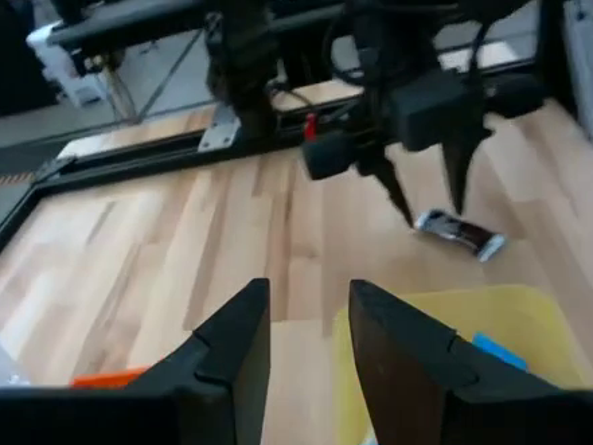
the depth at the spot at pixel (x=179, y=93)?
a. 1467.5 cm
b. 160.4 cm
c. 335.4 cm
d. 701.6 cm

c

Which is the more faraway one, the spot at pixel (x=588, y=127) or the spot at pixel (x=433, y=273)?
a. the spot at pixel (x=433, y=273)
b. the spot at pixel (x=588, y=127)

b

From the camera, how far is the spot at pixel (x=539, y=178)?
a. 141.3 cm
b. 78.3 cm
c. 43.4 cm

c

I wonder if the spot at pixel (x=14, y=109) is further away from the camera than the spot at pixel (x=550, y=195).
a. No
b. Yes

b

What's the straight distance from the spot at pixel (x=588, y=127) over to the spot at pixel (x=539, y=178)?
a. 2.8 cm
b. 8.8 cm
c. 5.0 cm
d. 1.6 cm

b

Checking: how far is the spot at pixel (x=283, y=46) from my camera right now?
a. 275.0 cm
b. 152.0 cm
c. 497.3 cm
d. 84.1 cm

d

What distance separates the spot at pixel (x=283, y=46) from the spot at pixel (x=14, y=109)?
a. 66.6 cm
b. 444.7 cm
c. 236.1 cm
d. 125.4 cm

b

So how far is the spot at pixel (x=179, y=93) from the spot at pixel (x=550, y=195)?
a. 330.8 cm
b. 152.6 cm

a

